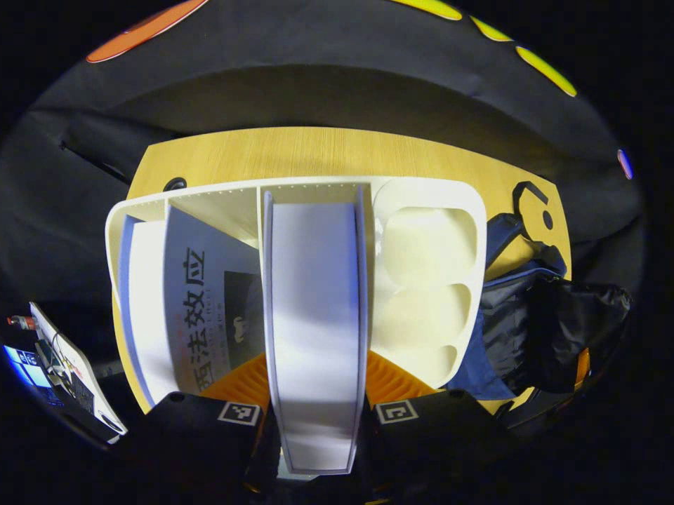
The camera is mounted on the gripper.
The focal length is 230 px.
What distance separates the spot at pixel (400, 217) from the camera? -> 15.5 centimetres
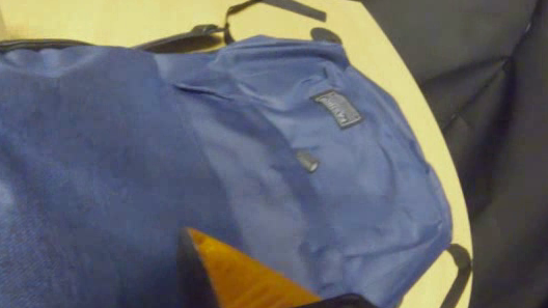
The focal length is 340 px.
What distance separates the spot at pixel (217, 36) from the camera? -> 47.7 centimetres
